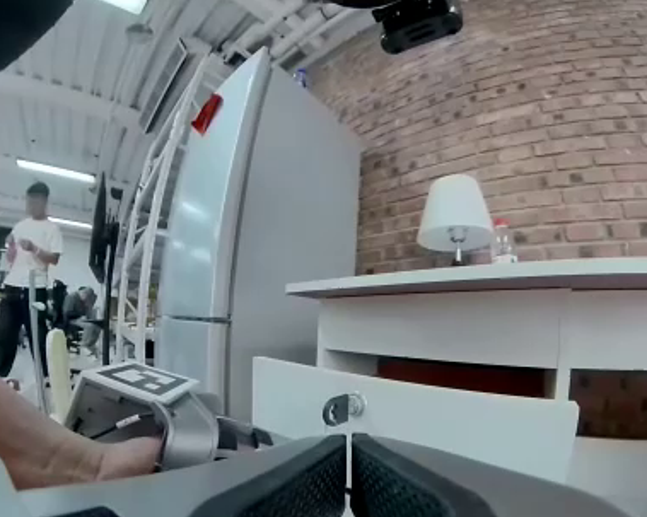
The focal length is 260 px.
- how far away is the spot at (458, 314) from the spot at (345, 350)
(A) 260mm
(B) 163mm
- B
- I'd like the distance from the camera to the spot at (345, 350).
(A) 173mm
(B) 339mm
(C) 89mm
(D) 662mm
- B
- Please tell me the depth of the spot at (127, 210) as seen from the camera.
(A) 2532mm
(B) 4116mm
- A
- Estimate the camera's range to the spot at (357, 70).
(A) 1349mm
(B) 840mm
- A
- How much larger is the depth of the spot at (268, 219) than that of the spot at (306, 490)?
(A) 438mm
(B) 626mm
(C) 307mm
- B
- What's the camera depth reading for the spot at (458, 314)?
(A) 245mm
(B) 404mm
(C) 667mm
(D) 1099mm
- A
- Can you tell how far the spot at (340, 284) is from the camera?
(A) 299mm
(B) 640mm
- A
